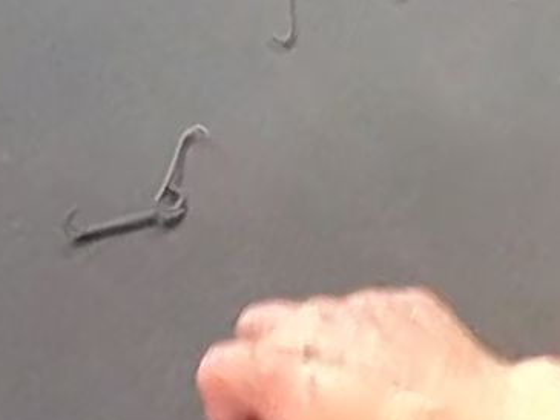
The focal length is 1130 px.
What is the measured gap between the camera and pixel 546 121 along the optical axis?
46.1 cm

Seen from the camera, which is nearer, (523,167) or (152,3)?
(523,167)

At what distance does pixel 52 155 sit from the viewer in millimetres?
462

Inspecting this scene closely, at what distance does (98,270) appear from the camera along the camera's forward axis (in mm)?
441

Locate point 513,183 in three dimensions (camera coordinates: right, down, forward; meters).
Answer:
(0.093, -0.011, 0.448)

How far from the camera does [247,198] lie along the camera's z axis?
0.455m

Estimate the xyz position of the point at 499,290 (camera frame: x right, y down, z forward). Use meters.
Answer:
(0.085, 0.031, 0.432)

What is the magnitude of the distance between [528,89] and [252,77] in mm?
117

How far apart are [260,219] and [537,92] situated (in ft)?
0.423

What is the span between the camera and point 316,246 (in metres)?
0.444

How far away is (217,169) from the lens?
0.460 meters

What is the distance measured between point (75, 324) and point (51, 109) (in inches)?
3.79

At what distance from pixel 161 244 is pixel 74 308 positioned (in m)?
0.043

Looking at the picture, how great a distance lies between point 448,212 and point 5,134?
0.182m

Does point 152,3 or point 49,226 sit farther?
point 152,3

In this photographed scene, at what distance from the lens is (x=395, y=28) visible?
1.618 ft

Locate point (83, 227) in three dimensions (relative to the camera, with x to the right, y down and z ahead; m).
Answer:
(-0.077, 0.007, 0.448)

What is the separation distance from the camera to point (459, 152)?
456mm

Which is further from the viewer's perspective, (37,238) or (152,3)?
(152,3)

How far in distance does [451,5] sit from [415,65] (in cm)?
4.0

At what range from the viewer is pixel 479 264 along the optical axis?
0.435 m
